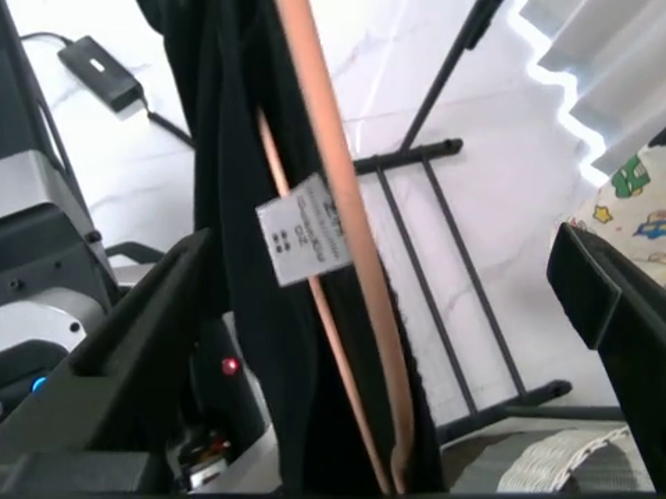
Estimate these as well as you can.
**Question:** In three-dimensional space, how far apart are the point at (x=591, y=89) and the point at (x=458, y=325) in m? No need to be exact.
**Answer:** roughly 0.9 m

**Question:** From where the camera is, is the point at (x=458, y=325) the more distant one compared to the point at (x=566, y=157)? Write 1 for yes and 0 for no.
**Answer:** 0

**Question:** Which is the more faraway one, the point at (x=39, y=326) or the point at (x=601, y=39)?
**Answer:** the point at (x=601, y=39)

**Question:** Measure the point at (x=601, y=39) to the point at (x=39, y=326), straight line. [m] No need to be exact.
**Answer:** roughly 1.6 m

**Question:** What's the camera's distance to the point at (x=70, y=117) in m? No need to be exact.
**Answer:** roughly 1.2 m

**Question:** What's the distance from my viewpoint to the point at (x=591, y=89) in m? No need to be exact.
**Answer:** roughly 1.4 m

